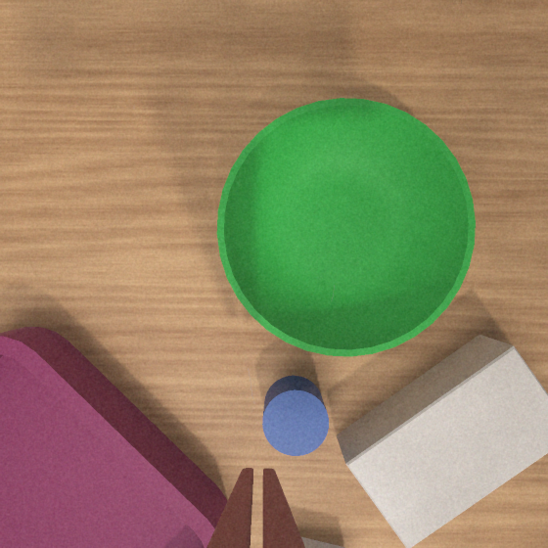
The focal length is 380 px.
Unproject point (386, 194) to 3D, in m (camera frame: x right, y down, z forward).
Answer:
(0.054, -0.039, 0.182)

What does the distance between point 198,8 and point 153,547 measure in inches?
10.56

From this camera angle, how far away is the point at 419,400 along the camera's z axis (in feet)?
0.55

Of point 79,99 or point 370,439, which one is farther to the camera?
point 79,99

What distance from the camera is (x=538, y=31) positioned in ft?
0.60

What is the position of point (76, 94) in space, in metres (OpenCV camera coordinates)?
(-0.098, -0.089, 0.187)

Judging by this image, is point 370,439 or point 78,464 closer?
point 370,439

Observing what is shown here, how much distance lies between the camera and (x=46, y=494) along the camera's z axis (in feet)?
0.62

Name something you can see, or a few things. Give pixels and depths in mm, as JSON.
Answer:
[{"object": "bowl", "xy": [345, 227], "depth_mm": 183}, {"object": "block", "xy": [449, 437], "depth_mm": 160}, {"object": "cylinder", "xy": [295, 416], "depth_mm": 167}]

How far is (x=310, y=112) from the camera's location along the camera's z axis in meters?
0.16

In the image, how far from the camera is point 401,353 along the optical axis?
18.8 cm

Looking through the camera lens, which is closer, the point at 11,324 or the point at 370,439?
the point at 370,439

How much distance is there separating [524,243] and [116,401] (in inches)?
8.39

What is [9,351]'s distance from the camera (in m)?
0.16

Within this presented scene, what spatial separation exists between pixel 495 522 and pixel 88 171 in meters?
0.27

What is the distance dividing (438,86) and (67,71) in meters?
0.18

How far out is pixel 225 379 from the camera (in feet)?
0.62

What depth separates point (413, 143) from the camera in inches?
6.52
